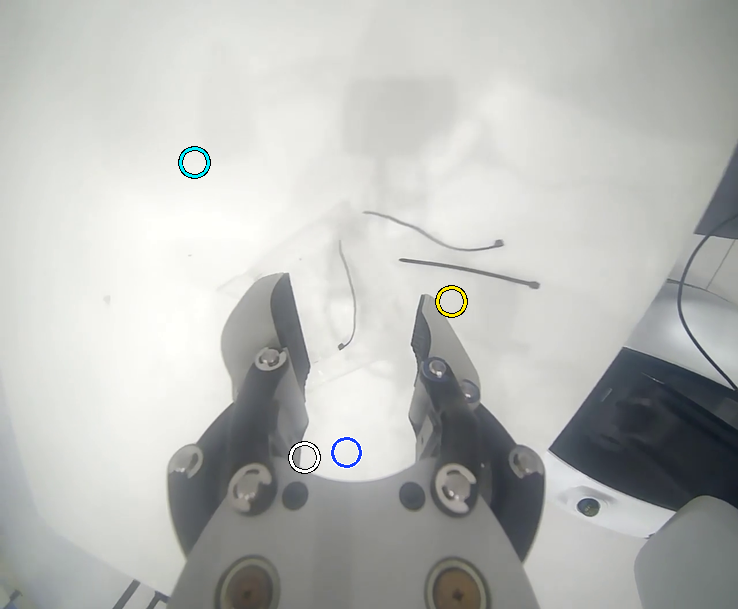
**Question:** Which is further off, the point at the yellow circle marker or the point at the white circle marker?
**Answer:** The point at the white circle marker sits farther back.

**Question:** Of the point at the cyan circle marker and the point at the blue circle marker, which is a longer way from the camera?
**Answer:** The point at the blue circle marker is further.

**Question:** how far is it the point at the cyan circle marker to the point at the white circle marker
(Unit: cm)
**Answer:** It comes to 29.2 centimetres.

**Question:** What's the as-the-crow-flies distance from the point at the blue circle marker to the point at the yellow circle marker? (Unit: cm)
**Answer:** Around 17.9 centimetres, point to point.

